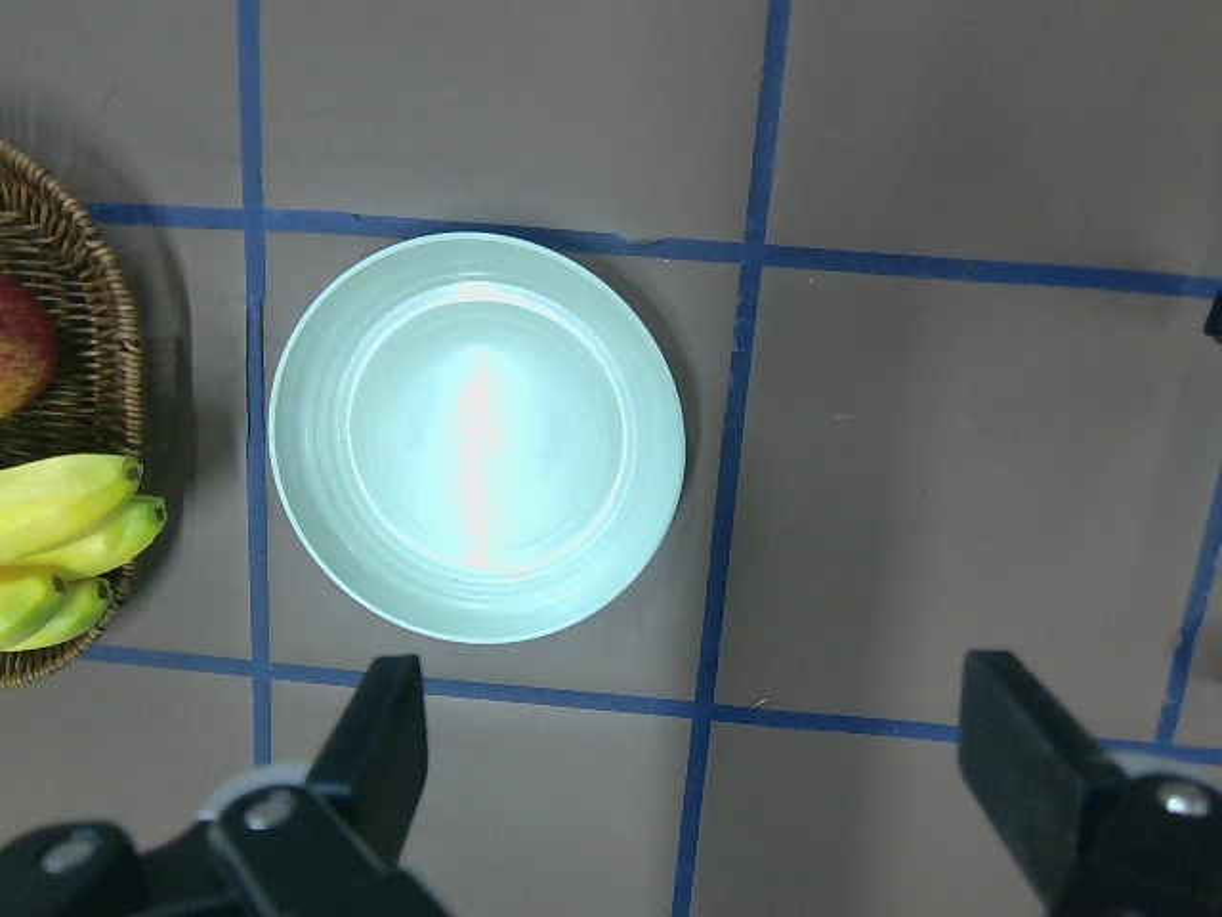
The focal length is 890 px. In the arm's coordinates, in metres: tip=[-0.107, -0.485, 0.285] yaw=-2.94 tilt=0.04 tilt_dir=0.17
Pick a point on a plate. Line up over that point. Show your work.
Plate: at (478, 415)
Spot straight below the gripper: (683, 421)
Gap right in the picture ~ -0.101 m
Gap up in the picture ~ 0.001 m
Picture right, in the arm's axes = (cos(yaw), sin(yaw)) = (cos(-2.94), sin(-2.94)) = (-0.980, -0.200)
Picture up, in the arm's axes = (-sin(yaw), cos(yaw)) = (0.200, -0.980)
Move = gap right * picture right + gap up * picture up = -0.101 * (-0.980, -0.200) + 0.001 * (0.200, -0.980) = (0.099, 0.019) m
New position = tip + move = (-0.107, -0.485) + (0.099, 0.019) = (-0.008, -0.466) m
Distance to move = sqrt(0.099**2 + 0.019**2) = 0.101 m
Lined up before the move (within 0.02 m)? 0.101 >= 0.02, so no
